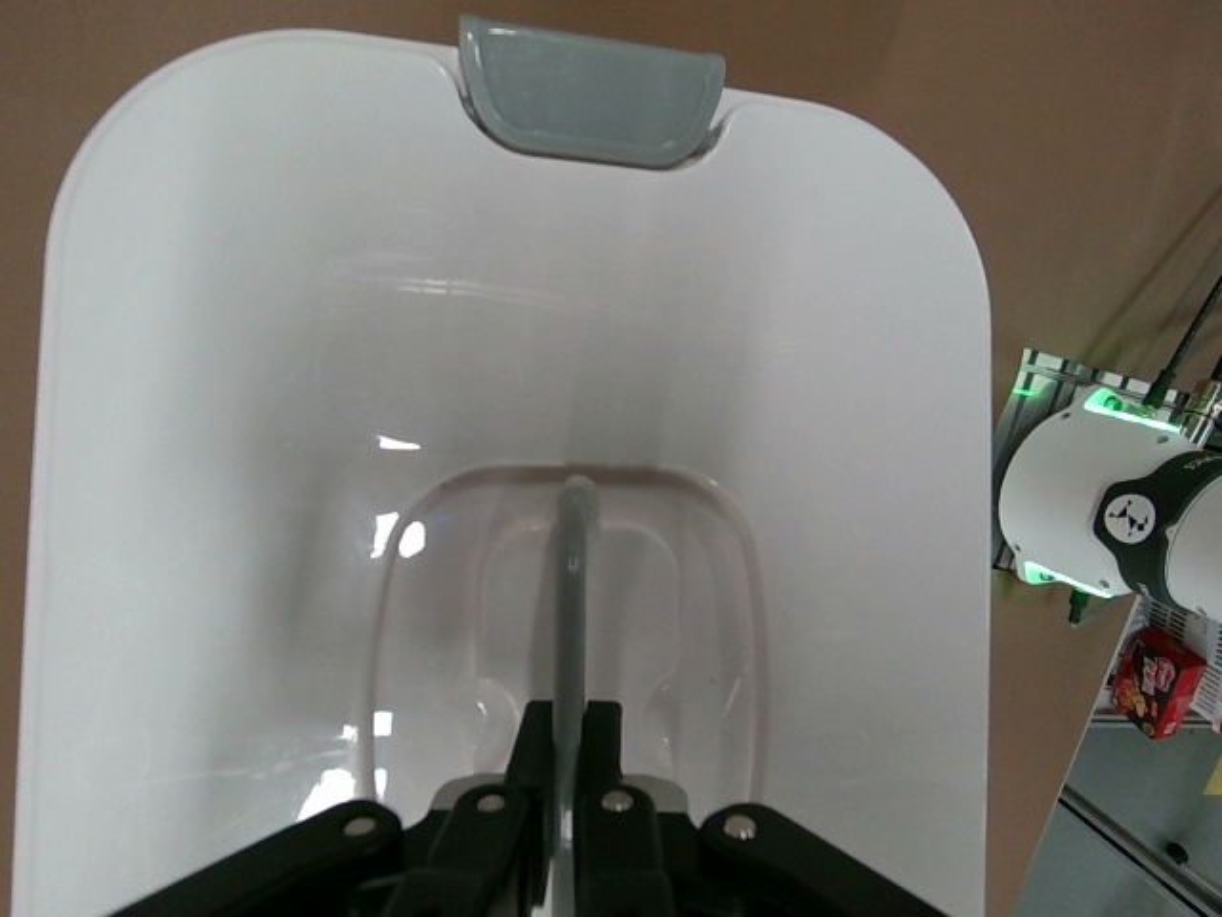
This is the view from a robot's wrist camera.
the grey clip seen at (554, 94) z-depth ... 16.3 cm.
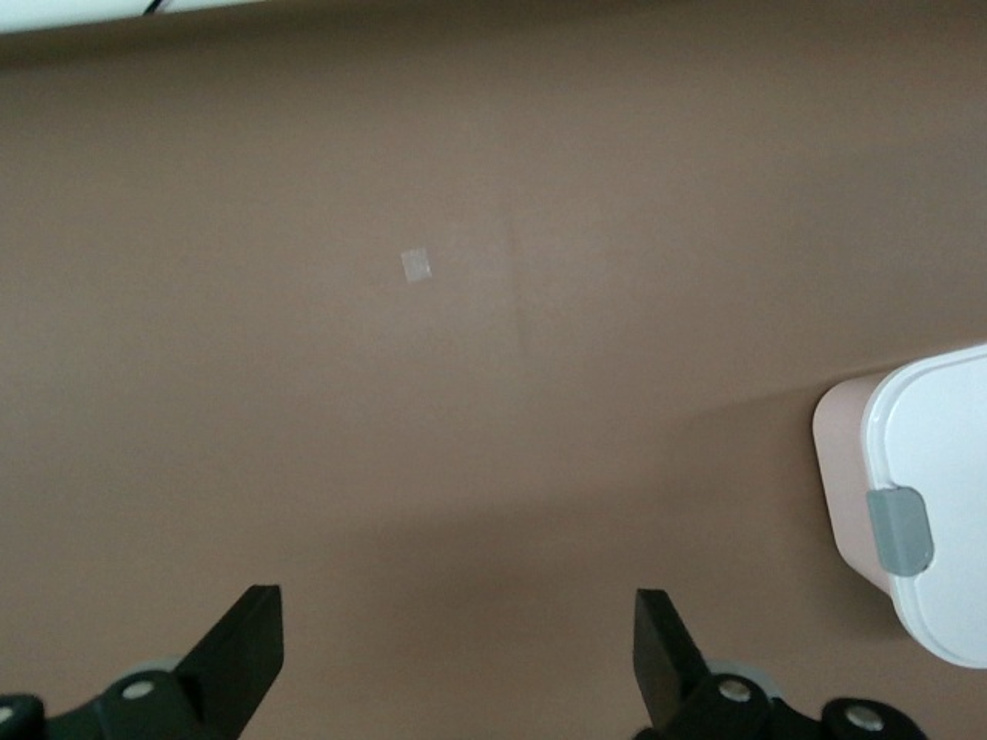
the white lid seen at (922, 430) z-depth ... 43.8 cm.
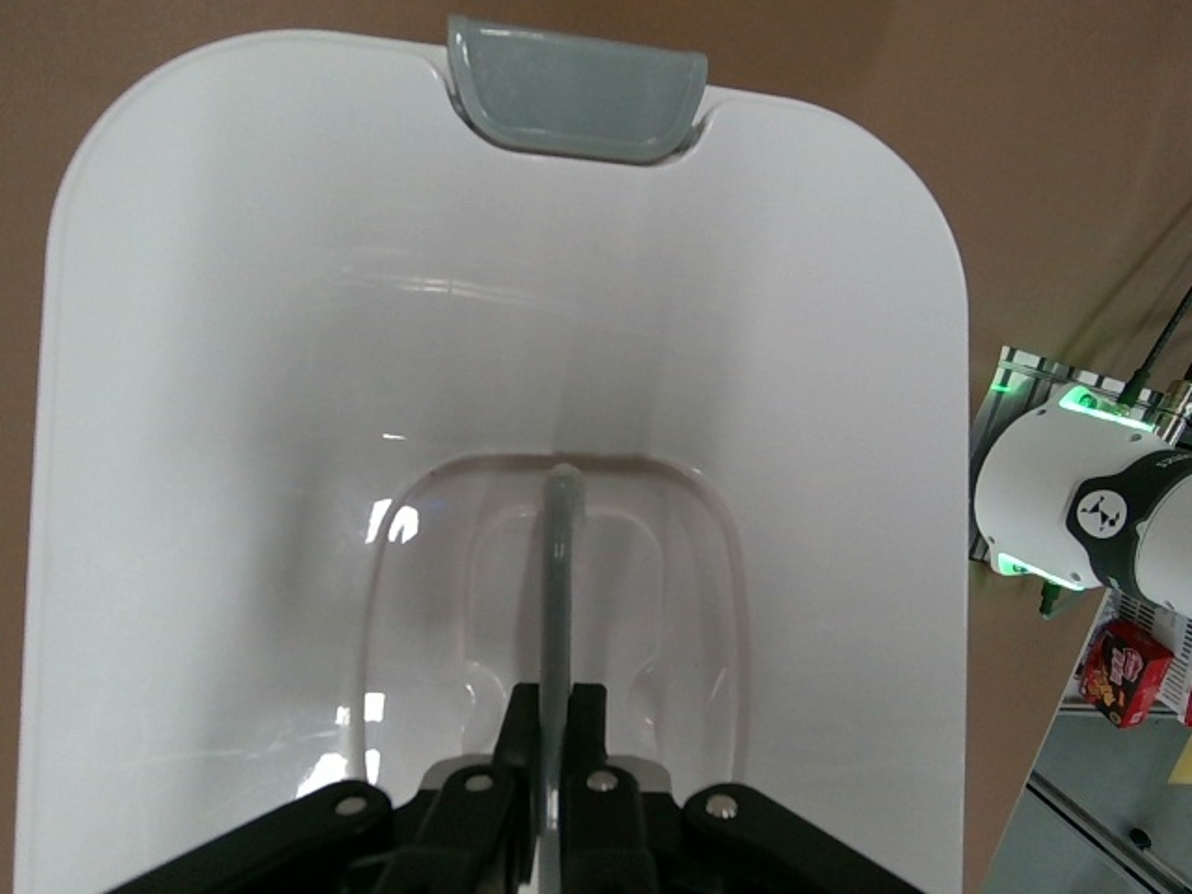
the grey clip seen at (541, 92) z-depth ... 16.3 cm.
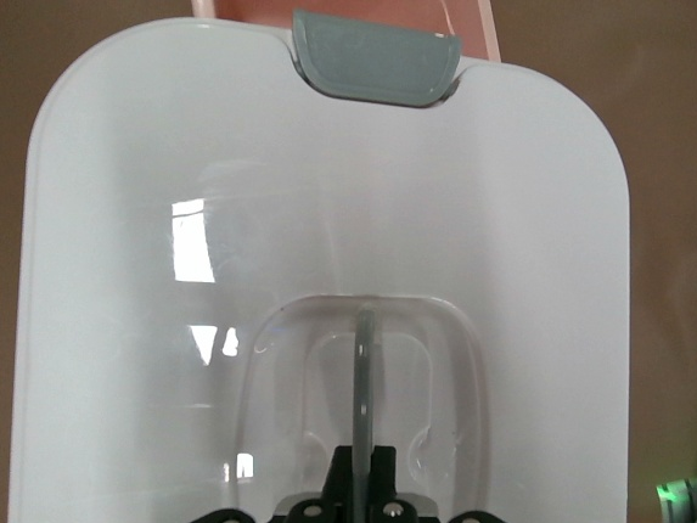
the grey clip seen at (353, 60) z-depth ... 16.7 cm.
